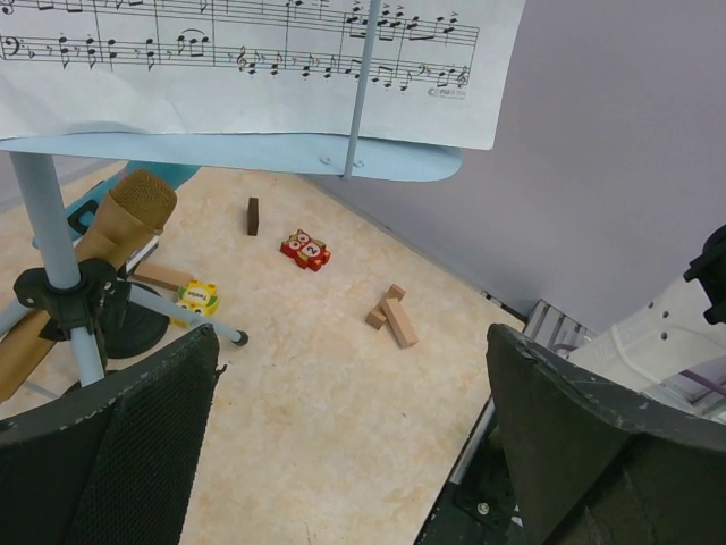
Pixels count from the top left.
To make the blue microphone seen at <165, 177>'s bounding box enclose the pole seen at <45, 216> as well, do you extend it on the right or left side?
Answer: left
If the pole seen at <45, 216> tows the blue microphone seen at <165, 177> behind it, which way is the pair heading in the image, right or left?
Answer: left
If something struck the tripod seen at <87, 354> on its left as seen in the photo, would the tripod seen at <87, 354> move toward the edge or the middle of the frame?
Answer: the middle
If the gold microphone seen at <107, 237> were slid straight up to the top edge of the photo, would it still be in the right half?
Answer: no
